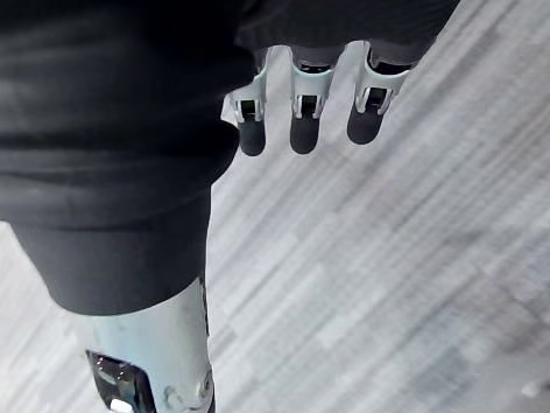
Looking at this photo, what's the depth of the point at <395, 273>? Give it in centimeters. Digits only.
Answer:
65.4
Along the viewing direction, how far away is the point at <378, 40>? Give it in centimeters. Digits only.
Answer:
8.0
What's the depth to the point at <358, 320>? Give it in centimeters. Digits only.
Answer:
66.5
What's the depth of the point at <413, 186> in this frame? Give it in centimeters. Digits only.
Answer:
67.7
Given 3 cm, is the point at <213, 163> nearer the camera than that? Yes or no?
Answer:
no
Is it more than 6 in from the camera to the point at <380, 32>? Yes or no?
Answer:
no
